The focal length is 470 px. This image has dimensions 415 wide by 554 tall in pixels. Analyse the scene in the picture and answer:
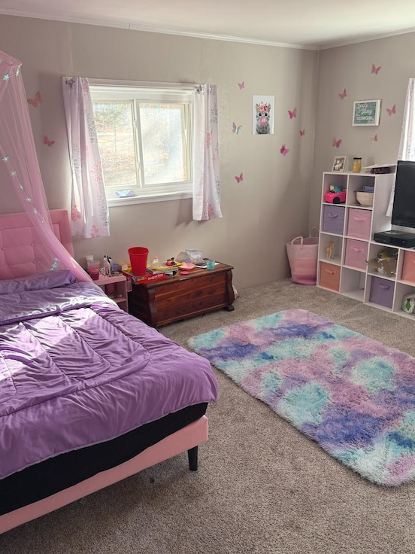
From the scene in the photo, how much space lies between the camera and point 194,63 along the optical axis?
4434 millimetres

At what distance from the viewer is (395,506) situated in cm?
223

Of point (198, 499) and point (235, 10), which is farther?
point (235, 10)

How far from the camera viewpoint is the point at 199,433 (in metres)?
2.43

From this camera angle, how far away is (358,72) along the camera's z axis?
4.85 m

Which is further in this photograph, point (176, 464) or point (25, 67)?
point (25, 67)

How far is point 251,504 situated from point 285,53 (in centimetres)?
452

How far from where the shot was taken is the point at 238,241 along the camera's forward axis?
17.1 ft

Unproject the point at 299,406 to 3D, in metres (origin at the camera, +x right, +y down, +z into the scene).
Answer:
(0.59, 0.82, 2.98)

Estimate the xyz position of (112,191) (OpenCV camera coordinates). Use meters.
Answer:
(-0.88, -0.79, 4.32)

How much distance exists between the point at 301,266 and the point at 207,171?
1645mm

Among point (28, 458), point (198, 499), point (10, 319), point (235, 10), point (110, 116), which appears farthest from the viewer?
point (110, 116)

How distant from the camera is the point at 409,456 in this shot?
2527 mm

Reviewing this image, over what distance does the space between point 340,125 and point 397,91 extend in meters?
0.74

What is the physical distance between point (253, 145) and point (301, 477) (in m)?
3.60

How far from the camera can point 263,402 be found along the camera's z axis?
3065 millimetres

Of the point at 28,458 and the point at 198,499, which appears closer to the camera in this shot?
the point at 28,458

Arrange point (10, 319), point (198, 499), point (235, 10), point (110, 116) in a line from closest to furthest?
point (198, 499) < point (10, 319) < point (235, 10) < point (110, 116)

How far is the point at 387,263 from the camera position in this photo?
4.59 m

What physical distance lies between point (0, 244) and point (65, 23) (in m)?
1.83

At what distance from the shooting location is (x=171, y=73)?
4315mm

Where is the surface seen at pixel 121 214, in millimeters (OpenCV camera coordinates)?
(-798, -575, 4307)

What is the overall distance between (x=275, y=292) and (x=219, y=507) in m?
3.14
